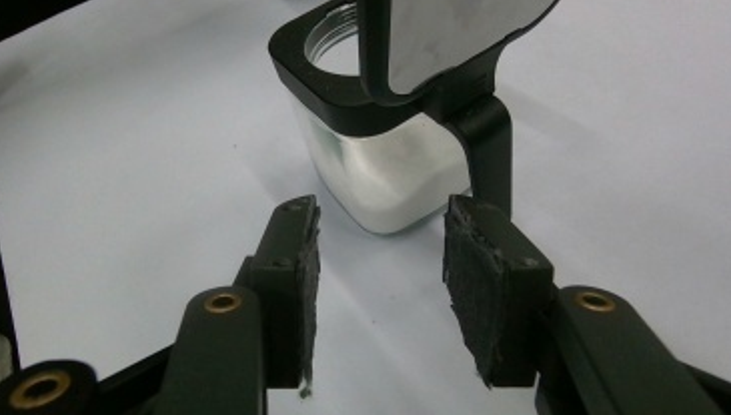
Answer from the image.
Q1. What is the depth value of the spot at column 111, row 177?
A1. 27.1 centimetres

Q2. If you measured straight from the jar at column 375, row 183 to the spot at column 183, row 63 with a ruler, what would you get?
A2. 24.3 centimetres

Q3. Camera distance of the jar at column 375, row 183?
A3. 18.5 centimetres

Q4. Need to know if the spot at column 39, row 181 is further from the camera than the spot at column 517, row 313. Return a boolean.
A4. true

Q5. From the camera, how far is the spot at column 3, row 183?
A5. 28.8 centimetres

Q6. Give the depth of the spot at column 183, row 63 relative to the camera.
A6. 34.3 centimetres

